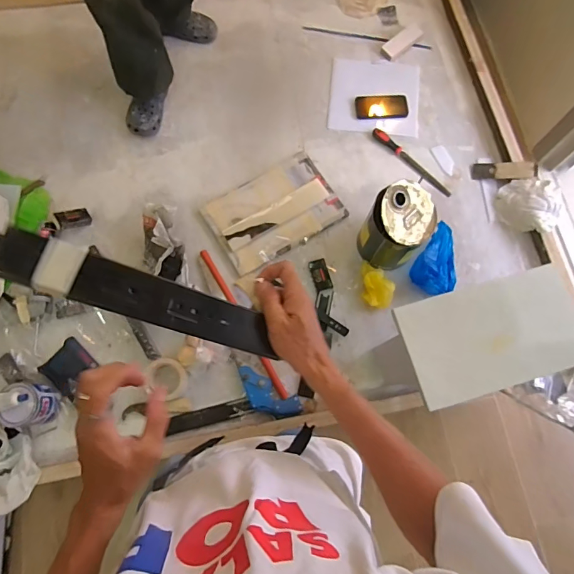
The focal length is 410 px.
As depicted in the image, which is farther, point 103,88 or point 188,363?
point 103,88

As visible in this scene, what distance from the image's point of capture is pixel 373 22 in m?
1.467

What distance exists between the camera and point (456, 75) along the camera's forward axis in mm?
1414

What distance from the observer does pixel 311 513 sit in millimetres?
353

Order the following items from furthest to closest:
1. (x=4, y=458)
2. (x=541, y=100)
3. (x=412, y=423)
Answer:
(x=541, y=100) > (x=412, y=423) > (x=4, y=458)

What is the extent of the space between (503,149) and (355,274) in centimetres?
64.3

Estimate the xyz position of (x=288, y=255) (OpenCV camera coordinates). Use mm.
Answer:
(4, -90, 1161)

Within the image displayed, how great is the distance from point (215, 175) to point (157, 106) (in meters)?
0.288

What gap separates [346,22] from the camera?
1452 millimetres

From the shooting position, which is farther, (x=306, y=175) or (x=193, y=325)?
(x=306, y=175)

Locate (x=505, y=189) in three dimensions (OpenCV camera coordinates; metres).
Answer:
(0.646, -0.288, 1.213)

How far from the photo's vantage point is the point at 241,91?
1.367 m

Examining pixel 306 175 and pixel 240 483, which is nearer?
pixel 240 483

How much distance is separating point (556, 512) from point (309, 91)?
62.12 inches

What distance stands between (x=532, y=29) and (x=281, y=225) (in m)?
1.383

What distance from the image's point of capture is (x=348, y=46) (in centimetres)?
143.6

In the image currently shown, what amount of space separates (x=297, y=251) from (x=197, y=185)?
0.371 meters

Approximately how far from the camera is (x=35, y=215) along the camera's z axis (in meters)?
1.159

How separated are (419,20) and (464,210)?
792 millimetres

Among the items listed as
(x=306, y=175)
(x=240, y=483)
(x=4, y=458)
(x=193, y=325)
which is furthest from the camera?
(x=306, y=175)

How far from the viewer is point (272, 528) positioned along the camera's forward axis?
0.983 ft

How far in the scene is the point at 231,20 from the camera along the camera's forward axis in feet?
4.679

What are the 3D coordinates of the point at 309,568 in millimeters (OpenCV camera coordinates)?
(13, 170, 248)
